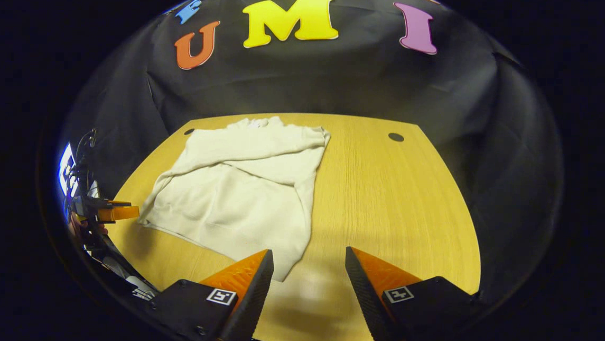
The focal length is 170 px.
The depth at the spot at pixel <379, 159> is 41.1 centimeters.
Between the spot at pixel <205, 91> and the spot at pixel <446, 245>, the one that lies farther from the camera is the spot at pixel <205, 91>.
The camera sees the spot at pixel <294, 289> at a depth of 19.0 centimeters.
From where the picture was taken, the spot at pixel <389, 125> is about 56.2 centimeters away.
Ranking the spot at pixel <247, 145> and the spot at pixel <372, 224> by depth, the farther comes out as the spot at pixel <247, 145>.
distance from the spot at pixel <294, 289> to the spot at pixel <446, 245> is roughly 29.2 centimeters
The 3D distance between the spot at pixel <379, 159> and the spot at pixel <372, 224> comes to 21.5 centimeters.
In the real scene, the spot at pixel <389, 125> and the spot at pixel <205, 91> are separated by 82.5 centimeters, point to point.
